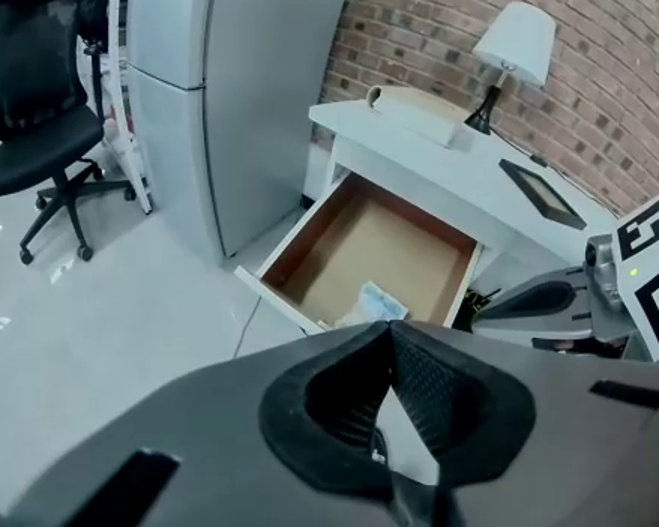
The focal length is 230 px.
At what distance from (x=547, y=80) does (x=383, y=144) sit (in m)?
0.704

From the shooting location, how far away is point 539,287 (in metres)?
0.152

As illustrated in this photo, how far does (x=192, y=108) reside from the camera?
0.441 m

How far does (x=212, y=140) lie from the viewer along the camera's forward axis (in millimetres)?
548

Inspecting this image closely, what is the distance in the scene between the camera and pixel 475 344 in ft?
0.253

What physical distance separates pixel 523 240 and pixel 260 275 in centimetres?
40.6

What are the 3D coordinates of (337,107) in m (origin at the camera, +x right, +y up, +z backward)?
(0.002, 0.238, -0.298)

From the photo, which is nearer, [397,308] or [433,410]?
[433,410]

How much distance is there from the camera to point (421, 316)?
41.6 cm

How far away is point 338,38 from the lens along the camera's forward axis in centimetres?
61.2

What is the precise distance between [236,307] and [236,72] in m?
0.757

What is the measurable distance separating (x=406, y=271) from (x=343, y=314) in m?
0.152

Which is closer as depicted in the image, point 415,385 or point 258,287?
point 415,385

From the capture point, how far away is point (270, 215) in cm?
105.3

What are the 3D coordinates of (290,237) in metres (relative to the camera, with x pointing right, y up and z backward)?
(-0.065, 0.041, -0.380)

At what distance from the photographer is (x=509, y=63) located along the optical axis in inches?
12.46

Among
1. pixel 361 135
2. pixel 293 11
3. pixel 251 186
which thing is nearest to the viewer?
pixel 361 135

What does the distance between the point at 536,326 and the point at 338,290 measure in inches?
13.78

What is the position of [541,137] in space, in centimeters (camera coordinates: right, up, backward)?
(68.3, 39.0, -45.5)

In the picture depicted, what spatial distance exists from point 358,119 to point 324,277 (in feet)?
0.969

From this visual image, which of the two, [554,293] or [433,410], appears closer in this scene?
[433,410]

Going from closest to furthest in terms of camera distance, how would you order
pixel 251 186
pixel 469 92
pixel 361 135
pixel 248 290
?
pixel 361 135, pixel 469 92, pixel 251 186, pixel 248 290

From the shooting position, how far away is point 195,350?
746 mm
